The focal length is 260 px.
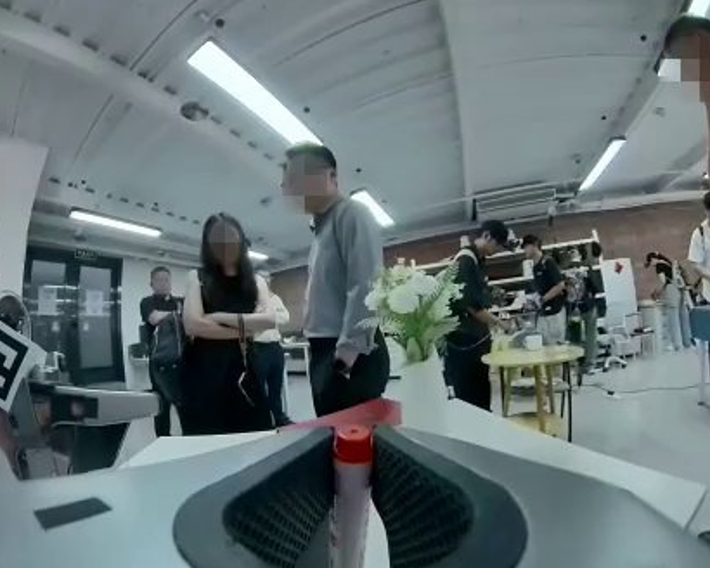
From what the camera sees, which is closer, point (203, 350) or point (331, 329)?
point (331, 329)

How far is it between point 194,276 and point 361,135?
2.15 m

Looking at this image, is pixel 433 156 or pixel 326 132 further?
pixel 433 156

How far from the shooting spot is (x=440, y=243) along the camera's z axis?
4435mm

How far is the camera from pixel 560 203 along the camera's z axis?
341.0cm

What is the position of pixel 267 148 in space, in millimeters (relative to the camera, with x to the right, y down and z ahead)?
(-888, -1398, 2453)

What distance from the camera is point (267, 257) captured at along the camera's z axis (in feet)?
15.43

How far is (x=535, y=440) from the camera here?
36.7 cm

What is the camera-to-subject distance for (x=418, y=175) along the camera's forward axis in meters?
3.25

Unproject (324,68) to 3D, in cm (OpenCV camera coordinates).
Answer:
(-22.2, -160.8, 164.4)

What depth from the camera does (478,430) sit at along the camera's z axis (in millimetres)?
463

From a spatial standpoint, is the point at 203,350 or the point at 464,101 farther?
the point at 464,101

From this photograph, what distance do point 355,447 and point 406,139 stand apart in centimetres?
296.6

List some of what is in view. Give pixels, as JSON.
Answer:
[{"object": "pen", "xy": [347, 532]}]

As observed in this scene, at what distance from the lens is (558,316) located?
2305 mm

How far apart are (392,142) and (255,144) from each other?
140.0 centimetres

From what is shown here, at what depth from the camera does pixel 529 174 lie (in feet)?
10.31

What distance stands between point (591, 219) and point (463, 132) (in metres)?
2.87
